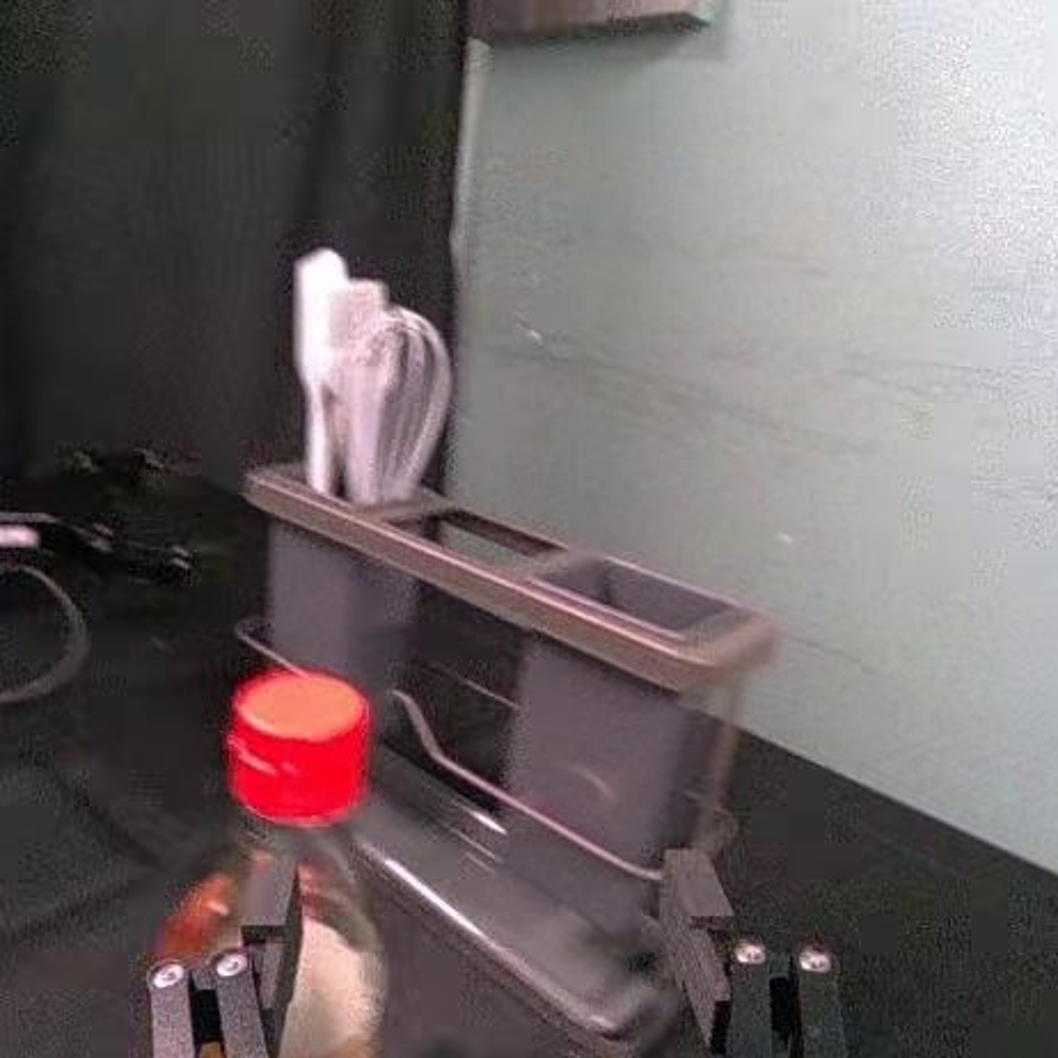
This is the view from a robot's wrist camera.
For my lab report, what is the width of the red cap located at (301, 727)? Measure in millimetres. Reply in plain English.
To fit around the red cap located at (301, 727), the fingers should spread 30mm.
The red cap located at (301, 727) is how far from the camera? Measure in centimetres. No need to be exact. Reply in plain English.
Relative to the camera, the red cap located at (301, 727) sits at a depth of 19cm.
